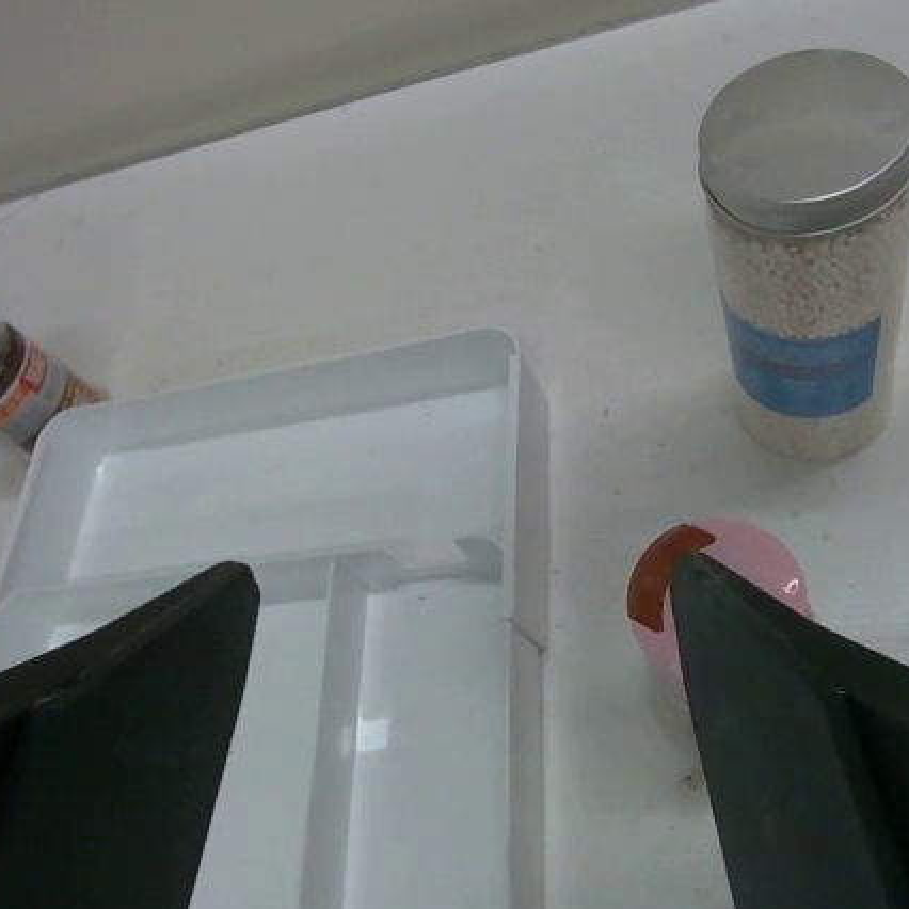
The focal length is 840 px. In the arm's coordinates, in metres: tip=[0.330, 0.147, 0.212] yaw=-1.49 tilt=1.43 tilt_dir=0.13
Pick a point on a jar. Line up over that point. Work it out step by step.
Jar: at (811, 141)
Where the gripper would land: (665, 779)
Offset right in the picture ≈ 0.084 m
Offset up in the picture ≈ 0.128 m
Picture right, in the arm's axes = (cos(yaw), sin(yaw)) = (cos(-1.49), sin(-1.49)) = (0.081, -0.997)
Picture up, in the arm's axes = (-sin(yaw), cos(yaw)) = (0.997, 0.081)
Move = offset right × picture right + offset up × picture up = 0.084 × (0.081, -0.997) + 0.128 × (0.997, 0.081) = (0.134, -0.073) m
Goal = tip + move = (0.330, 0.147) + (0.134, -0.073) = (0.464, 0.074) m
Length of the move = √(0.134² + (-0.073)²) = 0.153 m
Lined up to begin with (within 0.02 m)? 0.153 ≥ 0.02, so no
